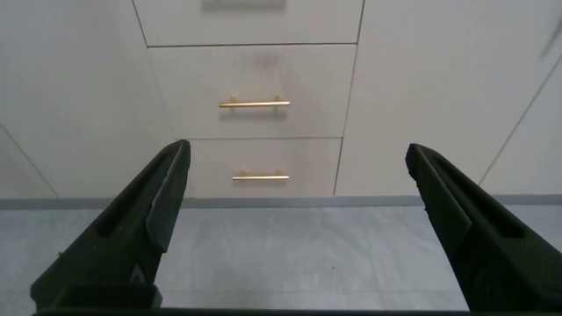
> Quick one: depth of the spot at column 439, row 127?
64.5 cm.
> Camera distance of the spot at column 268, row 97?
59.4 cm.
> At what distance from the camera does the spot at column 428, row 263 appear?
76.0 cm.
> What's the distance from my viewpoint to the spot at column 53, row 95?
58.7 cm.
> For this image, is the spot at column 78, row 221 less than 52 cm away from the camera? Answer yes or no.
No.
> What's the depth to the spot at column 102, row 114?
61.6 cm.
